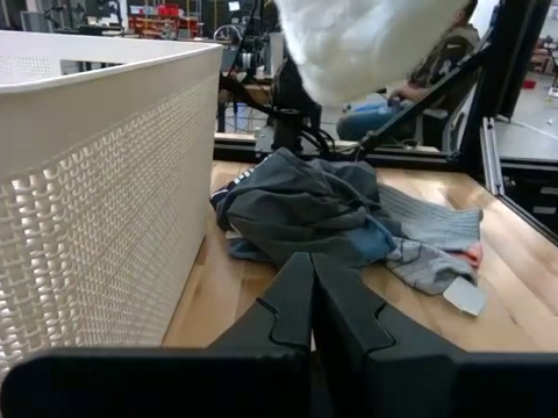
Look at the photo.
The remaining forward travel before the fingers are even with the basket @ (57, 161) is 3 cm.
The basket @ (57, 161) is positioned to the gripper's left.
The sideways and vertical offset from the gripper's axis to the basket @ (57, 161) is 8 cm left and 3 cm up.
